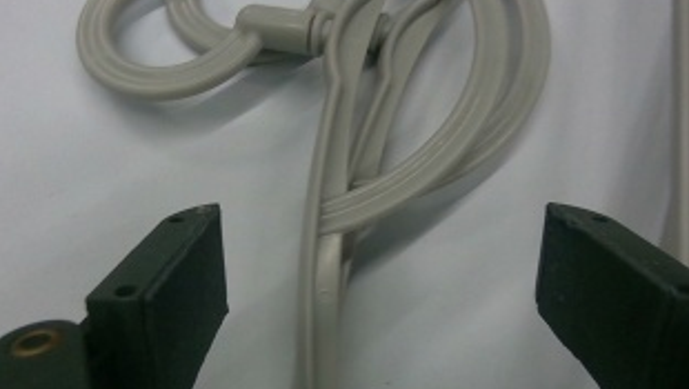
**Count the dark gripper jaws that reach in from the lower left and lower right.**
There are two dark gripper jaws.

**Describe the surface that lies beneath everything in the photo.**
A plain white surface

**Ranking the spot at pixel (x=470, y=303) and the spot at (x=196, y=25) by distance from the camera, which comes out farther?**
the spot at (x=196, y=25)

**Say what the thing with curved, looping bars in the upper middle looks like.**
A grey plastic frame with curved loops

